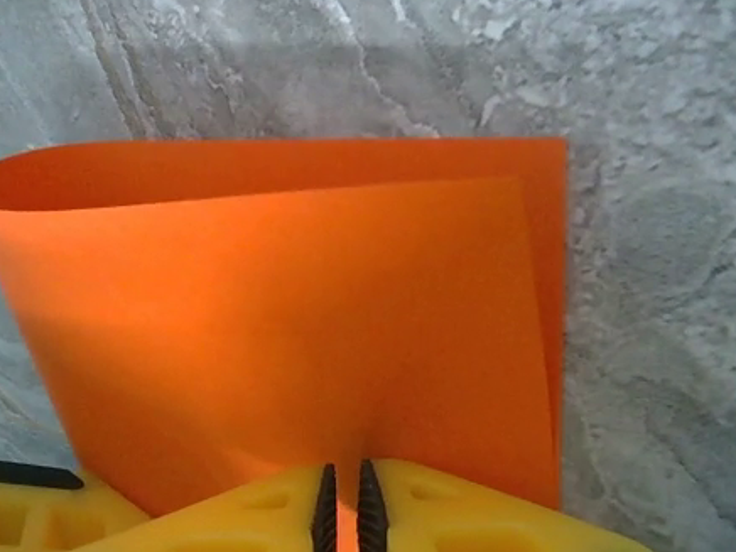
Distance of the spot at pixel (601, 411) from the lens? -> Approximately 8 centimetres.
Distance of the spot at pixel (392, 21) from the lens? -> Approximately 8 centimetres.
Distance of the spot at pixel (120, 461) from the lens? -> Approximately 12 centimetres.
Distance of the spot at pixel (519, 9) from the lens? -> Approximately 7 centimetres.
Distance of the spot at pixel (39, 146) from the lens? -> Approximately 12 centimetres.
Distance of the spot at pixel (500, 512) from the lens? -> Approximately 7 centimetres.
